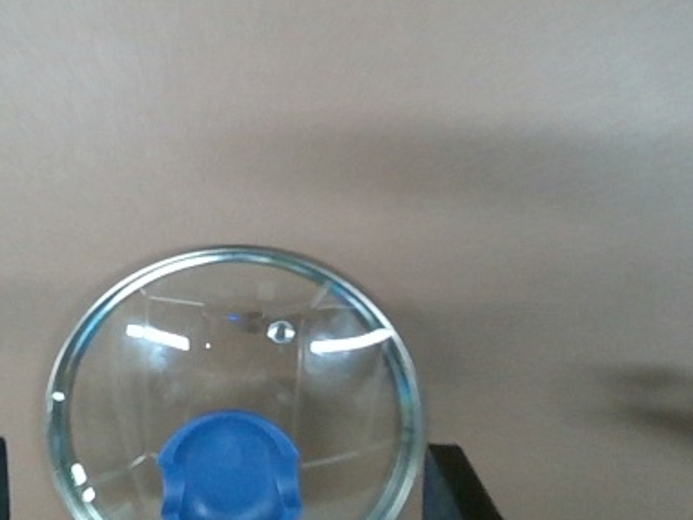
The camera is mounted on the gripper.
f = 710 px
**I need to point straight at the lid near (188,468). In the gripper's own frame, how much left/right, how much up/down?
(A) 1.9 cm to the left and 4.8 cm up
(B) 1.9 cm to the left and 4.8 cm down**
(B) 1.9 cm to the left and 4.8 cm down

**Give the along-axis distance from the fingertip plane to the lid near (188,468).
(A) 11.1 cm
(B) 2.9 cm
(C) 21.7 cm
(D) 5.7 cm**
(A) 11.1 cm

